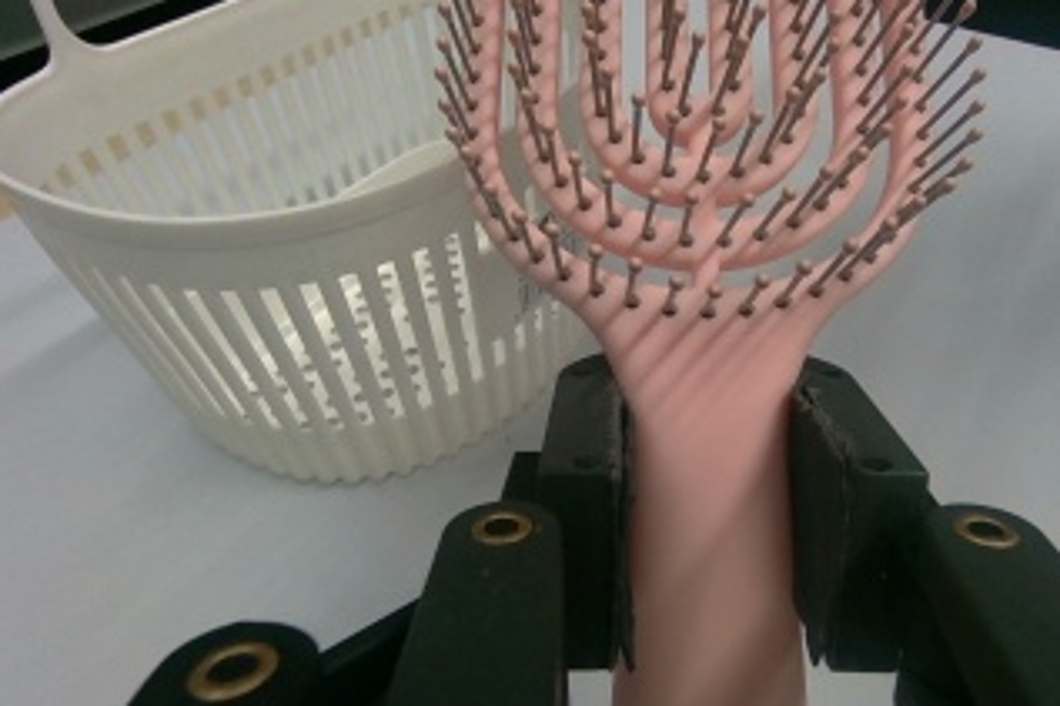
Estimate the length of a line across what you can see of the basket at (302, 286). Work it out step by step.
Physical size: about 13.3 cm
Edges: (186, 21), (368, 478)
Apparent size = sqrt((368 - 186)^2 + (478 - 21)^2) = 492 px
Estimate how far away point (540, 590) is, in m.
0.06
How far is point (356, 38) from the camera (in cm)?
24.2
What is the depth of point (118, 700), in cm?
17.5
